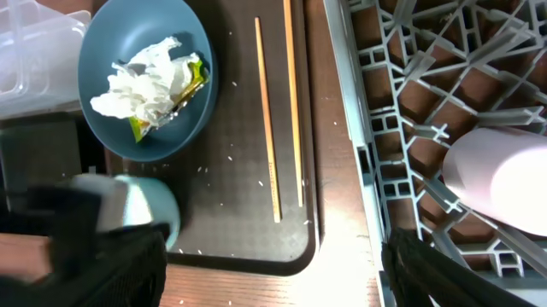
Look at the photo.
how should the end effector move to reach the dark-blue bowl located at (132, 25), relative to itself
Report lengths in cm.
=> left 17.7, up 7.3, forward 30.9
distance from fingertips to the brown tray located at (232, 239) (cm)? Digits only.
=> 27.9
